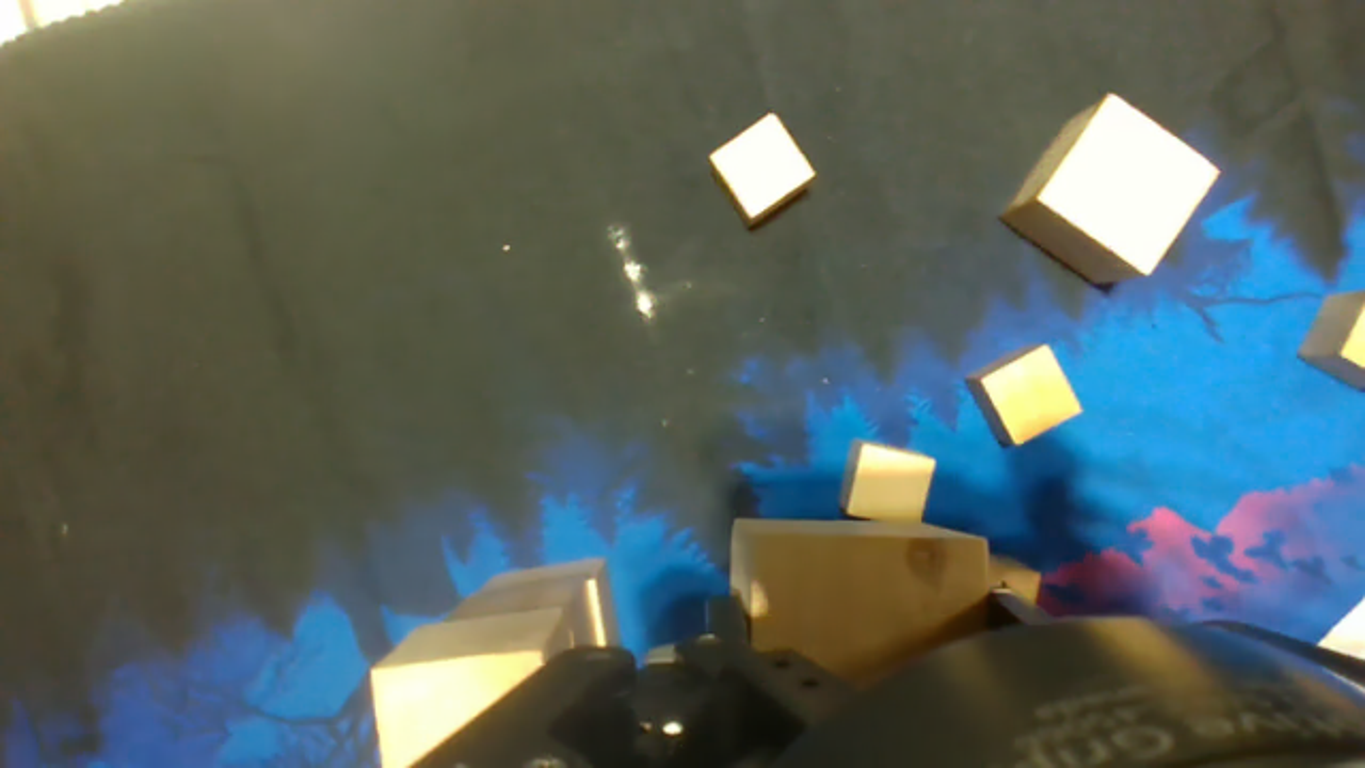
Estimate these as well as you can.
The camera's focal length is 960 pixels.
From the cube at (764, 171), how far is the small block at (1334, 344)? Answer: ~24 centimeters.
Teleop here, how wide is the cube at (764, 171) so I can set the jaws? Answer: ~3 centimeters.
How far off is the small block at (1334, 344) from whoever took this picture? Answer: ~39 centimeters.
